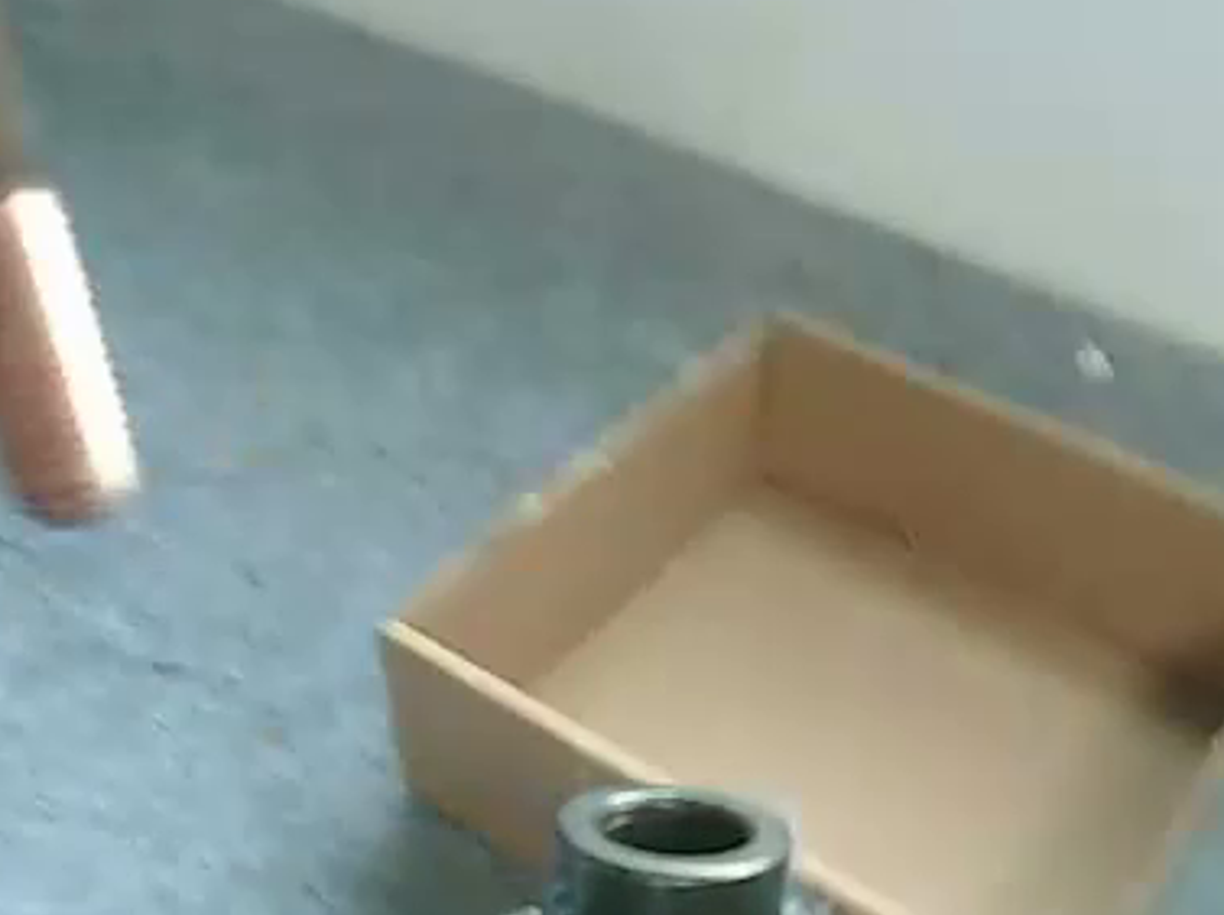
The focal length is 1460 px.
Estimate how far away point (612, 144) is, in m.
0.553
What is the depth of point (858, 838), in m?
0.330
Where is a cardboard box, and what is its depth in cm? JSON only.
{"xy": [845, 592], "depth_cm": 38.6}
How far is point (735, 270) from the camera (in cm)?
49.8
